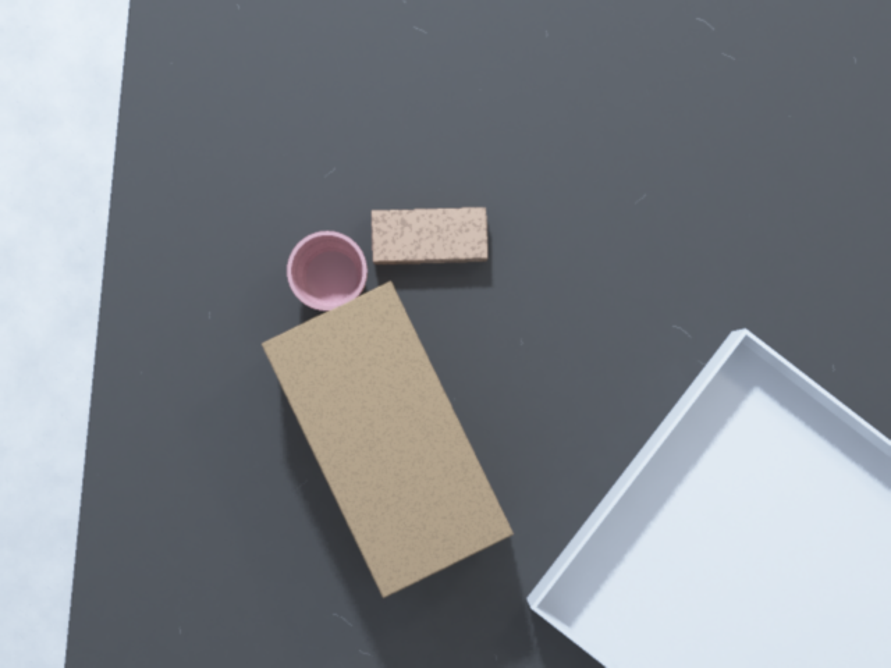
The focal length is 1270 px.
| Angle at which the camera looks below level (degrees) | 87 |
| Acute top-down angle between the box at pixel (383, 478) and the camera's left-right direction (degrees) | 64 |
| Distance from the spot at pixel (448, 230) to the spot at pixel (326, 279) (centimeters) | 10.0 |
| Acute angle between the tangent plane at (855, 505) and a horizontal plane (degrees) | 0 |
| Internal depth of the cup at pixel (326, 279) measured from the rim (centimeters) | 4.4 |
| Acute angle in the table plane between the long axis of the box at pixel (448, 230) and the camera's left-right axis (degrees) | 2 |
